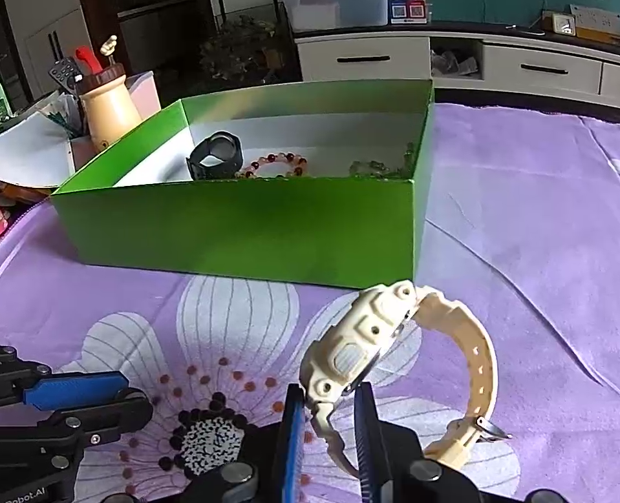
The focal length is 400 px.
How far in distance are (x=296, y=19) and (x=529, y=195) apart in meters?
1.68

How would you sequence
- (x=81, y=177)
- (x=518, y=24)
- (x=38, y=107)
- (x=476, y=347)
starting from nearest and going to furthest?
(x=476, y=347), (x=81, y=177), (x=38, y=107), (x=518, y=24)

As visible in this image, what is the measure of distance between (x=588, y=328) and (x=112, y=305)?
0.31 meters

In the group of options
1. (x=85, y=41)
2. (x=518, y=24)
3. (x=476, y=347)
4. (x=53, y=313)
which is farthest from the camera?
(x=85, y=41)

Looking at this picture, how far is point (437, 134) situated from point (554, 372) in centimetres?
30.1

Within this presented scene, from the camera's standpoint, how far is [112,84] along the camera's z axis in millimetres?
390

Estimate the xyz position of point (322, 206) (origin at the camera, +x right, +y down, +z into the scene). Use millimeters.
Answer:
(6, -23, 201)

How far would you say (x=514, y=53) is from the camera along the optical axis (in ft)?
4.75

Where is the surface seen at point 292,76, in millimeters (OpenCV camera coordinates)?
(-96, -887, 1874)

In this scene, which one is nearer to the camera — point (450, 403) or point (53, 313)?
point (450, 403)

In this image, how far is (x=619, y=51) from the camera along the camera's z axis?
1.29 meters

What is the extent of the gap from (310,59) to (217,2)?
0.72 metres

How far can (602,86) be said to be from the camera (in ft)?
4.56

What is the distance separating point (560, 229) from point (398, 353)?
0.16 metres

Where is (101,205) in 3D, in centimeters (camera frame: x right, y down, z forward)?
(-14.7, -3.5, 25.3)

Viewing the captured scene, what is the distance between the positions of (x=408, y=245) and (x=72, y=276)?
277 millimetres

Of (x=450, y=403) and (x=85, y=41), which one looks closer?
(x=450, y=403)

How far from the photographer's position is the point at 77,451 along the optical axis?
12.6 cm

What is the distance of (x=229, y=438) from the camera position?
16.8 cm

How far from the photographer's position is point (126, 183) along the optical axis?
1.153 ft

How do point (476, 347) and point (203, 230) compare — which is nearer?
point (476, 347)

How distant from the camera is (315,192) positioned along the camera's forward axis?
0.646 feet

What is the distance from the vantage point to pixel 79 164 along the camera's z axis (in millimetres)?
456
